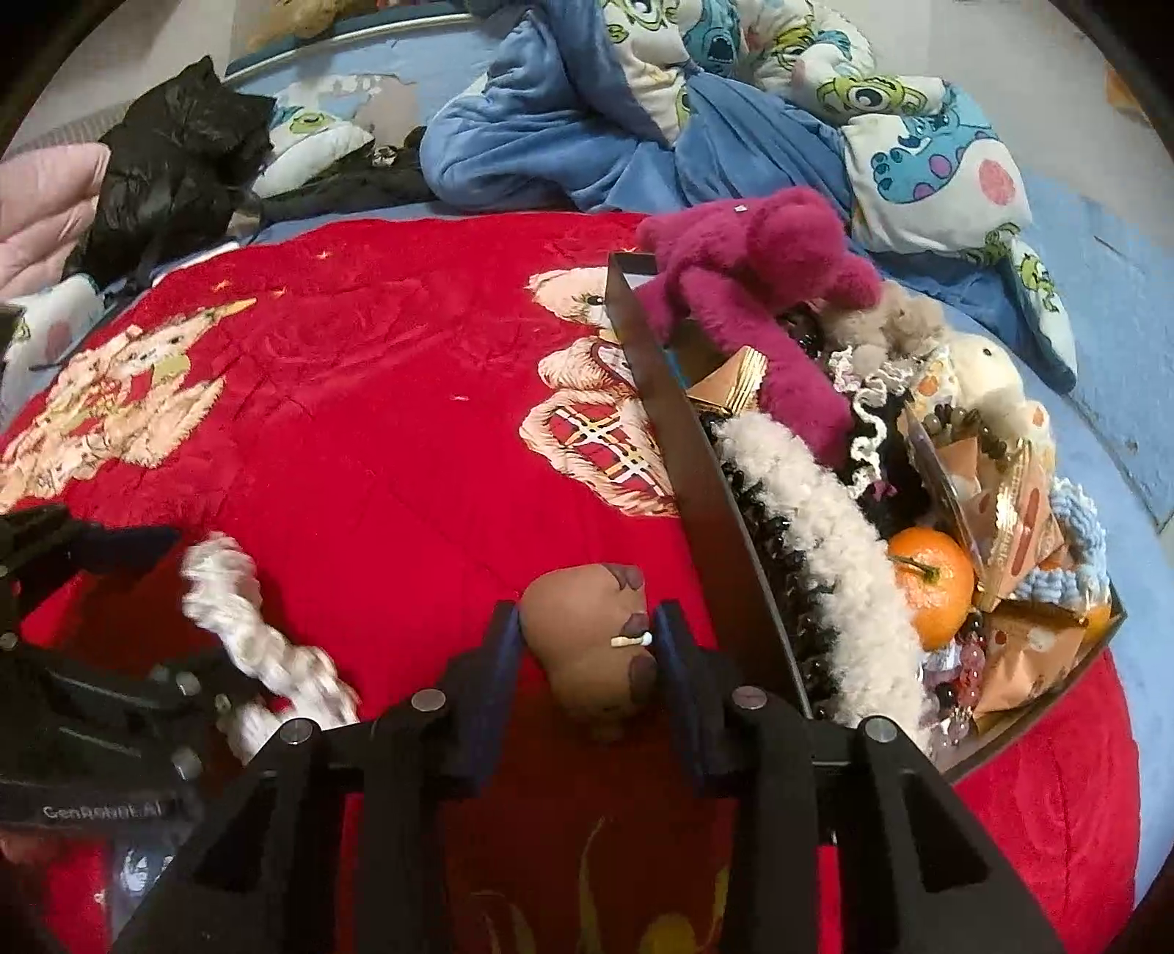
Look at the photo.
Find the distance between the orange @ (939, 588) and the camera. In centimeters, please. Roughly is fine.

That's 10 cm.

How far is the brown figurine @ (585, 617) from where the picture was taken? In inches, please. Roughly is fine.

4 in or so.

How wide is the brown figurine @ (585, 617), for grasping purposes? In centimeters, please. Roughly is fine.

3 cm

